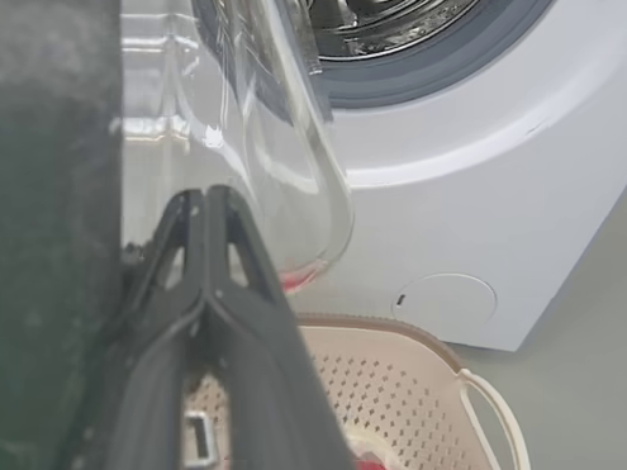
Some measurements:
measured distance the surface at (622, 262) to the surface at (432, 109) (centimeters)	58.6
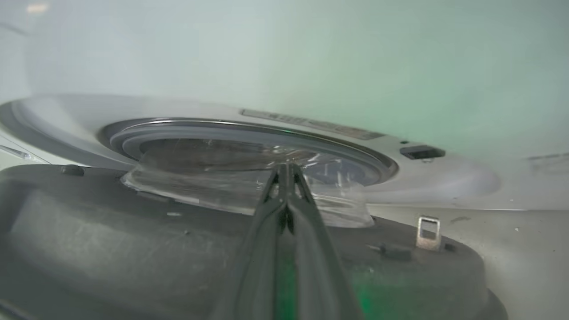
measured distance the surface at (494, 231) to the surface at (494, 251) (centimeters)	4.1
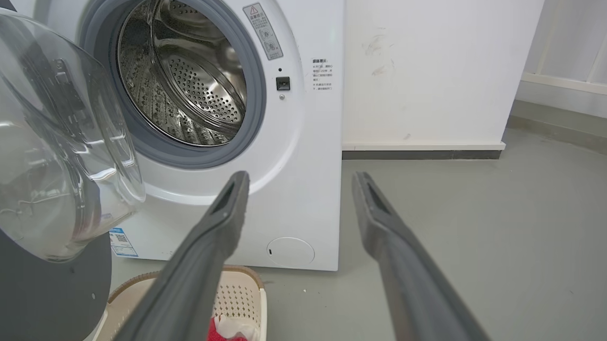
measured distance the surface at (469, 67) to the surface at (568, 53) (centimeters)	63.0
